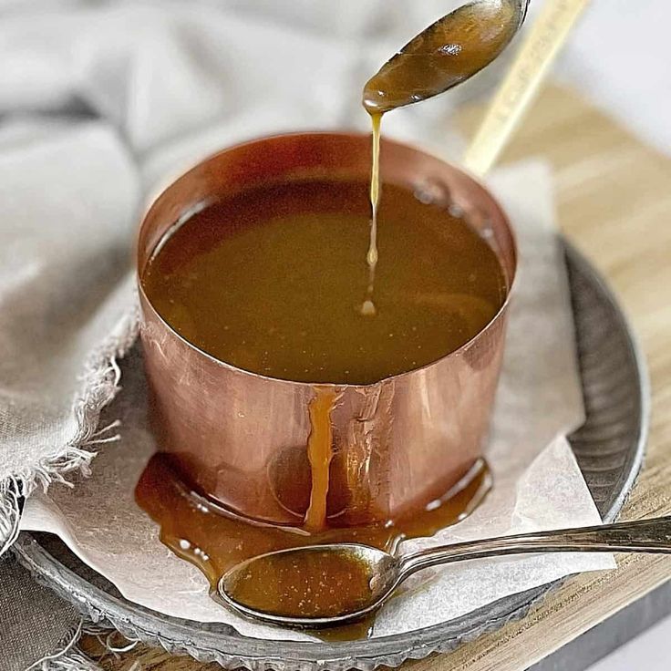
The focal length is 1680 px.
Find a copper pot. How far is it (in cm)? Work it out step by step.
Location: (272, 412)
Opposite edges: (315, 133), (332, 524)
Apparent size = √((332 - 315)² + (524 - 133)²) = 391 px
Physical size ≈ 9.2 cm
Distance from the camera = focal length · physical size / apparent size = 1680 · 9.2 / 391 = 39.5 cm
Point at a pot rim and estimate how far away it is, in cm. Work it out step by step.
Location: (332, 385)
Opposite edges: (138, 259), (515, 270)
Apparent size = √((515 - 138)² + (270 - 259)²) = 377 px
Physical size ≈ 8.8 cm
Distance from the camera = focal length · physical size / apparent size = 1680 · 8.8 / 377 = 39.2 cm
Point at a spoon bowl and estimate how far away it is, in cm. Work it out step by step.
Location: (311, 585)
Opposite edges: (220, 593), (397, 576)
Apparent size = √((397 - 220)² + (593 - 576)²) = 178 px
Physical size ≈ 4.0 cm
Distance from the camera = focal length · physical size / apparent size = 1680 · 4.0 / 178 = 37.8 cm
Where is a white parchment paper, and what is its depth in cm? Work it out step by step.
Location: (510, 458)
Opposite edges: (95, 567), (578, 394)
Apparent size = √((578 - 95)² + (567 - 394)²) = 513 px
Physical size ≈ 12.5 cm
Distance from the camera = focal length · physical size / apparent size = 1680 · 12.5 / 513 = 40.9 cm
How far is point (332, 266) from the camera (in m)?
0.417
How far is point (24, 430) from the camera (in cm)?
39.8
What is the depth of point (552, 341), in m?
0.460
